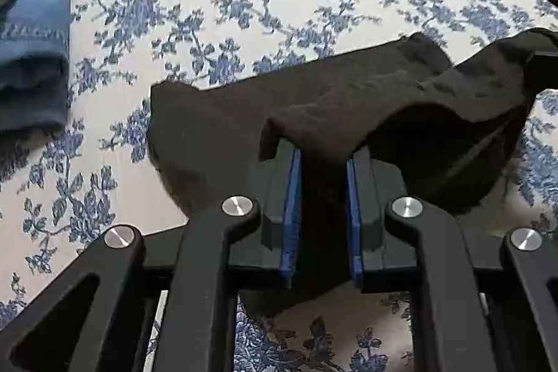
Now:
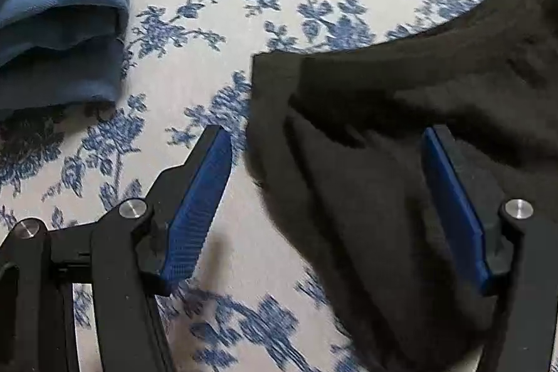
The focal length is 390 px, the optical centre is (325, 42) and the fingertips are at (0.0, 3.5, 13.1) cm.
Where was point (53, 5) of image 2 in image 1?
[19, 58]
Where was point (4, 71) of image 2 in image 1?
out of view
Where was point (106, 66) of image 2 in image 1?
[56, 98]
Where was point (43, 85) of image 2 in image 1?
[15, 114]
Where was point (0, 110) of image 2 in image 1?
out of view
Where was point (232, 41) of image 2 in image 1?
[142, 78]
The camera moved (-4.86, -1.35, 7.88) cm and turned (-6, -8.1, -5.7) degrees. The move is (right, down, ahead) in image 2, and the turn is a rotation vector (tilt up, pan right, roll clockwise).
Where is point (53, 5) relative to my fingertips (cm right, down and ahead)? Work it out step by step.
Same point in image 1: (19, 58)
Lens distortion: too large to triangulate
Estimated depth ≈ 13.1 cm
Right of the camera ≈ -11.1 cm
Down from the camera ≈ -1.5 cm
Offset = (right, down, depth) − fingertips = (-11.1, -1.5, 13.1) − (0.0, 3.5, 13.1) = (-11.1, -5.0, 0.0) cm
Between the fingers? no
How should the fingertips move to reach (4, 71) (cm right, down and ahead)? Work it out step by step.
Same point in image 1: out of view, so can't triangulate
Estimated depth ≈ 12.9 cm
Right of the camera ≈ -14.3 cm
Down from the camera ≈ 1.3 cm
Offset = (right, down, depth) − fingertips = (-14.3, 1.3, 12.9) − (0.0, 3.5, 13.1) = (-14.3, -2.2, -0.2) cm
Between the fingers? no
